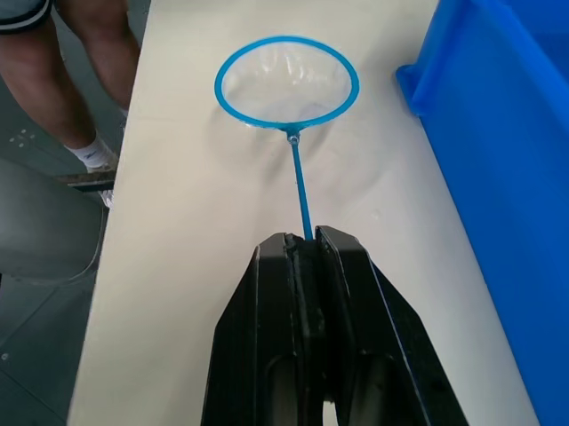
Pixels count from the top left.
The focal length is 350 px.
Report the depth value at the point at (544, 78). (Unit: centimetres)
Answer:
Maybe 12.3cm.
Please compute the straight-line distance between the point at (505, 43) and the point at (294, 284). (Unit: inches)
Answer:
My estimate is 5.5in.
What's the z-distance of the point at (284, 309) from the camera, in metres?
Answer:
I'd estimate 0.061m.
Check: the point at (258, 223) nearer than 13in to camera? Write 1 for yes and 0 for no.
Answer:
1
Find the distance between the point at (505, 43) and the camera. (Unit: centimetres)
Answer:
I'd say 14.0cm.
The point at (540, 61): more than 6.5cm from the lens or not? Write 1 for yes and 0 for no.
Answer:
1
